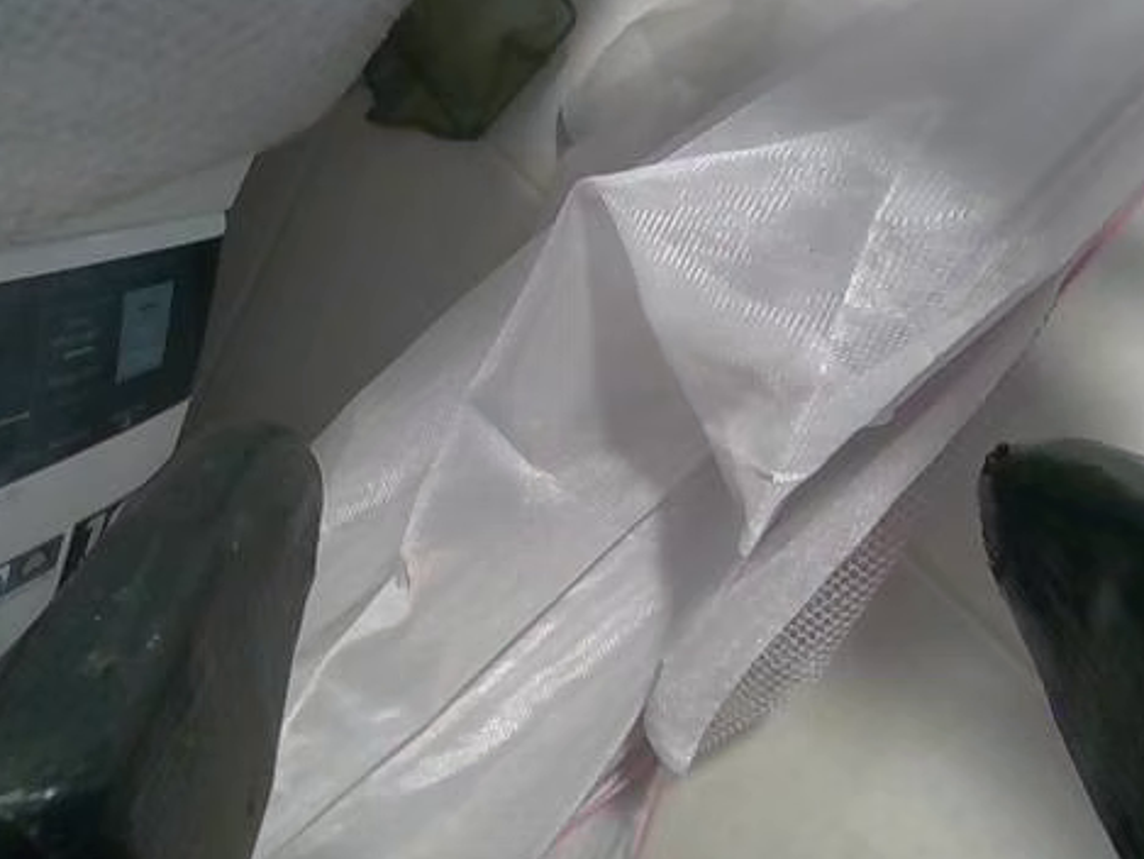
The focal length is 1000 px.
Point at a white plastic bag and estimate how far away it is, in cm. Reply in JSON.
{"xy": [650, 440], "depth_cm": 32.2}
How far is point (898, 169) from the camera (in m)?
0.27
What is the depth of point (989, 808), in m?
0.39
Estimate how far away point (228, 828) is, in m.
0.07
